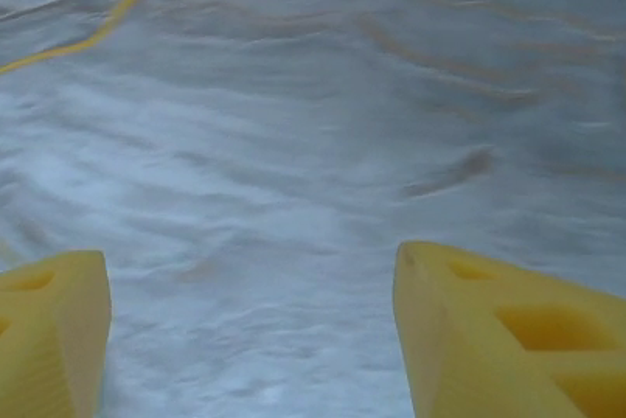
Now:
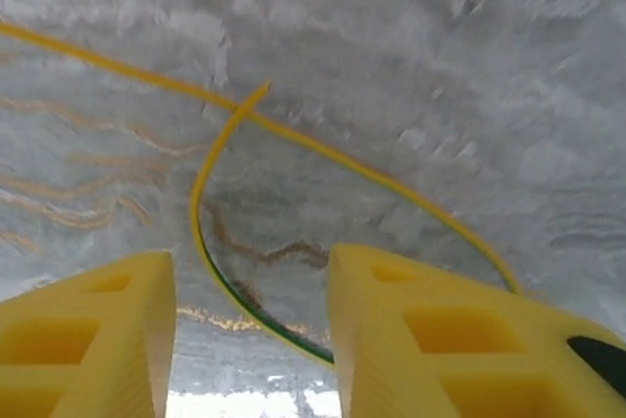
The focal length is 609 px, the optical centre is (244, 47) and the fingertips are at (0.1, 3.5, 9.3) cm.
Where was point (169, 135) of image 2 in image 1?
[603, 23]
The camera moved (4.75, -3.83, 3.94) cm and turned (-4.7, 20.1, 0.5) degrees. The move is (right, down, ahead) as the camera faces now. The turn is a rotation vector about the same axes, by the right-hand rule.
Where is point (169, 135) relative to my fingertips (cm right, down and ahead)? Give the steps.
Match in image 1: (603, 23)
Lens distortion: small
Without the rotation = (603, 23) rotated by (4.7, -20.1, -0.5) degrees = (357, -24)
Shift in x = 357 - 169 = 188 px
Pixels from centre = 357 - 244 = 113 px
Depth = (focal length · move right - pixels from centre · move ahead) / shift = (609 · 4.75 - 113 · 3.94) / 188 = (2892.75 - 445.22) / 188 = 2447.53 / 188 = 13.0 cm
Right of the camera = (x - centre x) · depth / focal length = (169 - 244) · 13.0 / 609 = -1.6 cm
Down from the camera = (y - centre y) · depth / focal length = (135 - 47) · 13.0 / 609 = 1.9 cm
Offset = (right, down, depth) - fingertips = (-1.6, 1.9, 13.0) - (0.1, 3.5, 9.3) = (-1.7, -1.6, 3.7) cm
Would closing now pinch that exact spot? no
